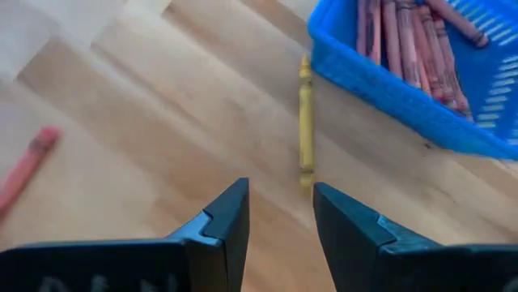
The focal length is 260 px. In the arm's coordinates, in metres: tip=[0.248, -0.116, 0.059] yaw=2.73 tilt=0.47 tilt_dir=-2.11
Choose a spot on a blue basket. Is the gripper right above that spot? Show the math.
Blue basket: at (486, 138)
Going straight down, the gripper lands at: (272, 184)
Gap right in the image ≈ 0.114 m
Gap up in the image ≈ 0.027 m
Image right, in the arm's axes = (cos(yaw), sin(yaw)) = (cos(2.73), sin(2.73)) = (-0.916, 0.400)
Image up, in the arm's axes = (-sin(yaw), cos(yaw)) = (-0.400, -0.916)
Move = gap right × image right + gap up × image up = 0.114 × (-0.916, 0.400) + 0.027 × (-0.400, -0.916) = (-0.115, 0.021) m
New position = tip + move = (0.248, -0.116) + (-0.115, 0.021) = (0.133, -0.095) m
Length of the move = √((-0.115)² + 0.021²) = 0.117 m
Lined up (within 0.02 m)? 0.117 ≥ 0.02, so no
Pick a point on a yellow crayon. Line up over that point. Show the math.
Yellow crayon: at (304, 71)
Going straight down, the gripper lands at: (272, 184)
Gap right in the image ≈ 0.022 m
Gap up in the image ≈ 0.079 m
Image right, in the arm's axes = (cos(yaw), sin(yaw)) = (cos(2.73), sin(2.73)) = (-0.916, 0.400)
Image up, in the arm's axes = (-sin(yaw), cos(yaw)) = (-0.400, -0.916)
Move = gap right × image right + gap up × image up = 0.022 × (-0.916, 0.400) + 0.079 × (-0.400, -0.916) = (-0.052, -0.064) m
New position = tip + move = (0.248, -0.116) + (-0.052, -0.064) = (0.196, -0.180) m
Length of the move = √((-0.052)² + (-0.064)²) = 0.082 m
Lined up before moving (within 0.02 m)? 0.082 ≥ 0.02, so no
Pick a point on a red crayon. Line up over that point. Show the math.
Red crayon: at (42, 144)
Going straight down, the gripper lands at: (272, 184)
Gap right in the image ≈ -0.147 m
Gap up in the image ≈ 0.024 m
Image right, in the arm's axes = (cos(yaw), sin(yaw)) = (cos(2.73), sin(2.73)) = (-0.916, 0.400)
Image up, in the arm's axes = (-sin(yaw), cos(yaw)) = (-0.400, -0.916)
Move = gap right × image right + gap up × image up = -0.147 × (-0.916, 0.400) + 0.024 × (-0.400, -0.916) = (0.125, -0.081) m
New position = tip + move = (0.248, -0.116) + (0.125, -0.081) = (0.373, -0.197) m
Length of the move = √(0.125² + (-0.081)²) = 0.149 m
Lined up before moving (within 0.02 m)? 0.149 ≥ 0.02, so no
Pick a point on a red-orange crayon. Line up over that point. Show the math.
Red-orange crayon: at (448, 15)
Going straight down, the gripper lands at: (272, 184)
Gap right in the image ≈ 0.127 m
Gap up in the image ≈ 0.121 m
Image right, in the arm's axes = (cos(yaw), sin(yaw)) = (cos(2.73), sin(2.73)) = (-0.916, 0.400)
Image up, in the arm's axes = (-sin(yaw), cos(yaw)) = (-0.400, -0.916)
Move = gap right × image right + gap up × image up = 0.127 × (-0.916, 0.400) + 0.121 × (-0.400, -0.916) = (-0.165, -0.060) m
New position = tip + move = (0.248, -0.116) + (-0.165, -0.060) = (0.083, -0.176) m
Length of the move = √((-0.165)² + (-0.060)²) = 0.176 m
Lined up before moving (within 0.02 m)? 0.176 ≥ 0.02, so no
